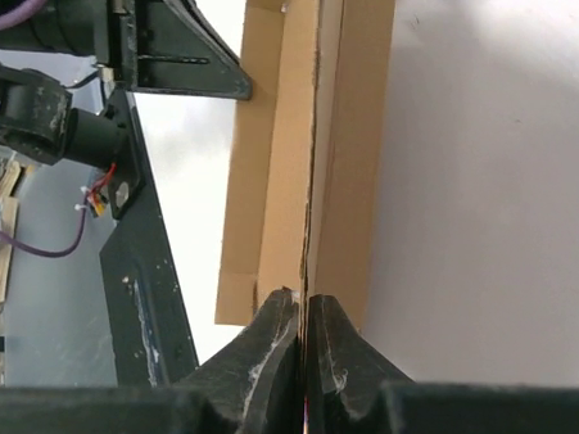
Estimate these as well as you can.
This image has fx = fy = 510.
Quick one: depth of pixel (98, 191) in millimetres? Number only.
Answer: 655
what depth is pixel (352, 390) at
(in millimetres) Number only.
Answer: 75
i need the depth for pixel (433, 215)
(in millimetres) Number only.
Answer: 279
i need the depth for pixel (420, 25)
(in millimetres) Number only.
Answer: 318
Tell me the distance between the camera and pixel (494, 25). (in millimetres) Number only.
Answer: 277
Where along the depth axis is pixel (328, 366), counting from the camera in millimetres? Number only.
Answer: 87
If I'm looking through this camera, how far away is pixel (297, 26) in millimetres? Number only.
Answer: 332
Straight-line distance, pixel (433, 215) to pixel (297, 26) in millimetres? Number only.
Answer: 153
